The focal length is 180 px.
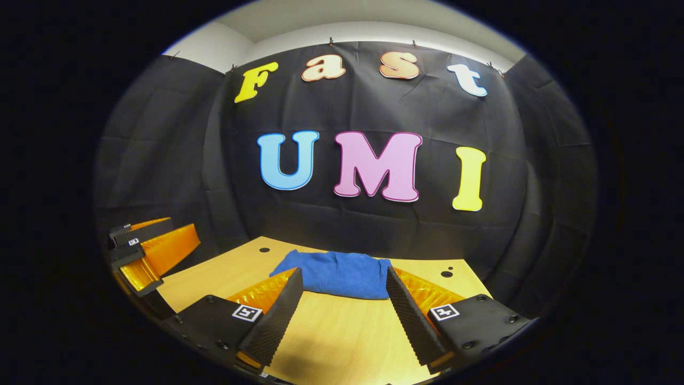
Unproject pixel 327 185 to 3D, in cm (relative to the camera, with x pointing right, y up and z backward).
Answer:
(-7.2, 5.9, -76.4)

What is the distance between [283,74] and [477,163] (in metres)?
1.103

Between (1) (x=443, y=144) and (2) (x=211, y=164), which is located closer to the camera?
(1) (x=443, y=144)

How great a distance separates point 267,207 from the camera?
0.852 m

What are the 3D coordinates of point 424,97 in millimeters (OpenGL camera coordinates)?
(370, 517, -594)

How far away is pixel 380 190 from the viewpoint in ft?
2.305

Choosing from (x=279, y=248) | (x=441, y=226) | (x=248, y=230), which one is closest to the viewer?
(x=441, y=226)

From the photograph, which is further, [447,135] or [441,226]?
[441,226]

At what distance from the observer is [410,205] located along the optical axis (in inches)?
26.84

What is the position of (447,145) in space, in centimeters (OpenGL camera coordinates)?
(44.1, 24.7, -60.6)

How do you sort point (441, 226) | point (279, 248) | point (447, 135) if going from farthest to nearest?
1. point (279, 248)
2. point (441, 226)
3. point (447, 135)

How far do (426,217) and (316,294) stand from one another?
55.4 centimetres

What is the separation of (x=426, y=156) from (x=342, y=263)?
0.620 metres

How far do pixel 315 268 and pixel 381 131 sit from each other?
699 millimetres

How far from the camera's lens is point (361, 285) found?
20.44 inches

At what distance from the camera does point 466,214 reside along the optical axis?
62.5 cm

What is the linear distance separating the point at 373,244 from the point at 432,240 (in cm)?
27.8

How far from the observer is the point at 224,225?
0.822m

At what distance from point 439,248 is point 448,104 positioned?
2.553 feet

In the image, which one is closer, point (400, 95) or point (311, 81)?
point (400, 95)

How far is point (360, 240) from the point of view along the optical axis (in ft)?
2.563

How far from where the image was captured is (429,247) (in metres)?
0.707

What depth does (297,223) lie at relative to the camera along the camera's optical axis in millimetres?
844
